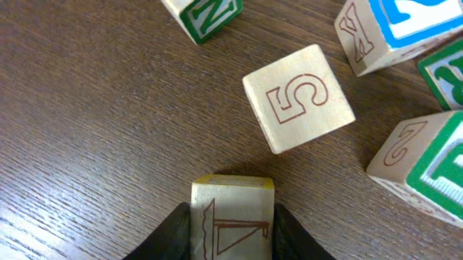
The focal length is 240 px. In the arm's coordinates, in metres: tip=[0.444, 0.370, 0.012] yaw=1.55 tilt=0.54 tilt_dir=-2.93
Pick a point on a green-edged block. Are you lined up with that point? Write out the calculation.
Green-edged block: at (441, 66)
Spot straight below the gripper: (228, 215)
Error right in the picture ≈ 0.089 m
Error up in the picture ≈ 0.063 m
Picture right, in the arm's axes = (cos(yaw), sin(yaw)) = (cos(1.55), sin(1.55)) = (0.021, 1.000)
Picture up, in the arm's axes = (-sin(yaw), cos(yaw)) = (-1.000, 0.021)
Move = error right × picture right + error up × picture up = 0.089 × (0.021, 1.000) + 0.063 × (-1.000, 0.021) = (-0.061, 0.090) m
New position = tip + move = (0.444, 0.370) + (-0.061, 0.090) = (0.383, 0.460) m
Length of the move = √((-0.061)² + 0.090²) = 0.109 m
Lined up (within 0.02 m)? 0.109 ≥ 0.02, so no
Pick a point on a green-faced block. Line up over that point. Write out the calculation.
Green-faced block: at (201, 15)
Spot straight below the gripper: (228, 215)
Error right in the picture ≈ -0.013 m
Error up in the picture ≈ 0.085 m
Picture right, in the arm's axes = (cos(yaw), sin(yaw)) = (cos(1.55), sin(1.55)) = (0.021, 1.000)
Picture up, in the arm's axes = (-sin(yaw), cos(yaw)) = (-1.000, 0.021)
Move = error right × picture right + error up × picture up = -0.013 × (0.021, 1.000) + 0.085 × (-1.000, 0.021) = (-0.085, -0.011) m
New position = tip + move = (0.444, 0.370) + (-0.085, -0.011) = (0.359, 0.359) m
Length of the move = √((-0.085)² + (-0.011)²) = 0.086 m
Lined up to begin with (within 0.02 m)? 0.086 ≥ 0.02, so no
